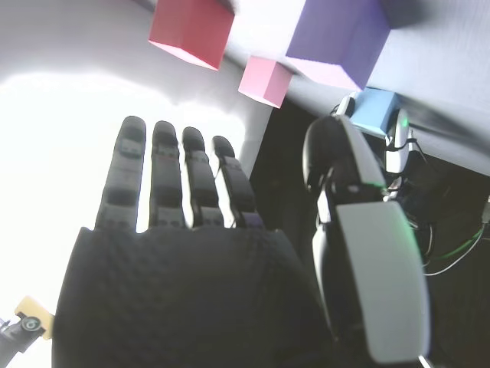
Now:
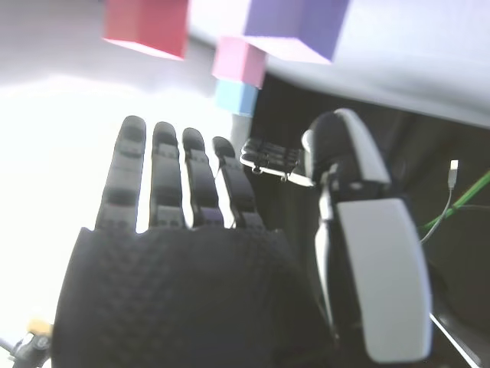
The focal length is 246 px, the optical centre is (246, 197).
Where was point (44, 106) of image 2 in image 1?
[74, 95]
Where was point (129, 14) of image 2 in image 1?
[178, 21]
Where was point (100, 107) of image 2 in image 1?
[126, 104]
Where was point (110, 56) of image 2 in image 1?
[144, 58]
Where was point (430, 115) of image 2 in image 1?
[437, 155]
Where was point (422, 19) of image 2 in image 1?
[448, 64]
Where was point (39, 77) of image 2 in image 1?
[75, 67]
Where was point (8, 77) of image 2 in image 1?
[46, 63]
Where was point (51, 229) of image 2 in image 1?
[57, 215]
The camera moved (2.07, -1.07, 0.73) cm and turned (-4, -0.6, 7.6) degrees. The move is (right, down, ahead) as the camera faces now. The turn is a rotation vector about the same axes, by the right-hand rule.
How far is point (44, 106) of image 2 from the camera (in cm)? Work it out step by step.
Match in image 1: (74, 95)
Lens distortion: too large to triangulate
Depth by eye ≈ 36.3 cm
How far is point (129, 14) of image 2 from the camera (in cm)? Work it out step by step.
Match in image 1: (178, 21)
Lens distortion: too large to triangulate
Depth by eye ≈ 22.6 cm
